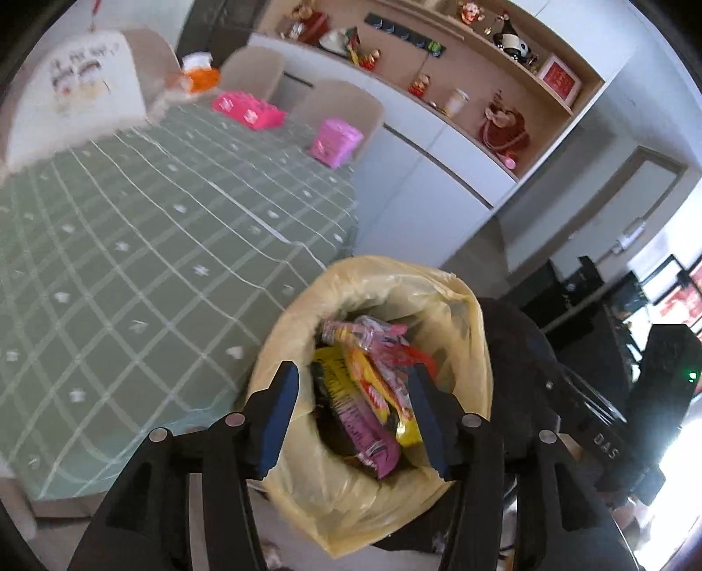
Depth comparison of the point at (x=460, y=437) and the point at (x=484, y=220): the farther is the point at (x=484, y=220).
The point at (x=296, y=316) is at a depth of 208 mm.
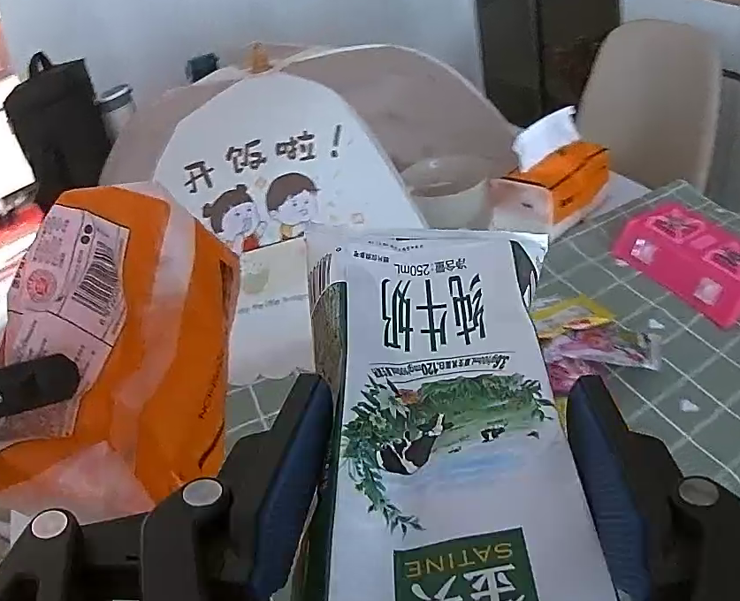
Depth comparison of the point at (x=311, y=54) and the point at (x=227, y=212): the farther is the point at (x=311, y=54).
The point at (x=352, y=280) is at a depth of 140 mm.
